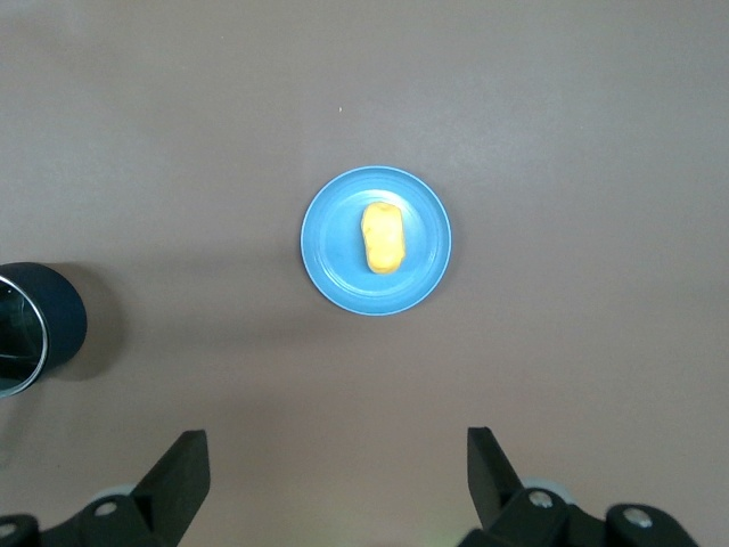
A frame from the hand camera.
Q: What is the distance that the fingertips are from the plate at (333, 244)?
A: 17.5 in.
